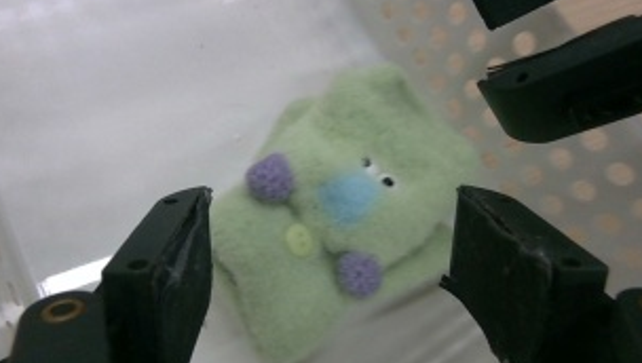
The estimated depth of the point at (611, 315) from the camera is 3 inches.
Of the pair the point at (163, 165) and the point at (611, 347), the one farther out is the point at (163, 165).
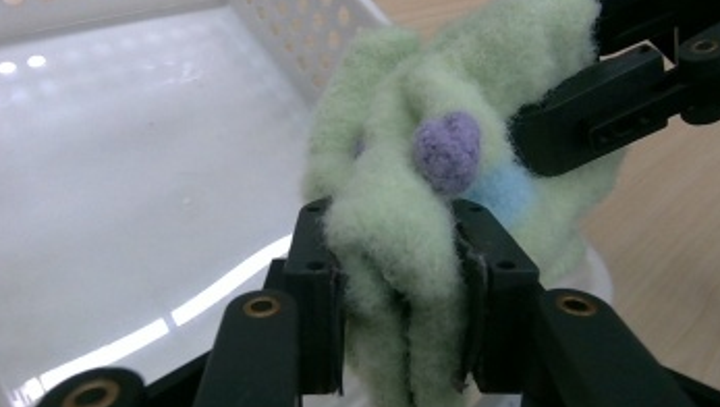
The estimated depth of the point at (613, 7) from the camera is 5 inches.
Of the pair the point at (98, 131) and the point at (445, 127), the one farther out is the point at (98, 131).
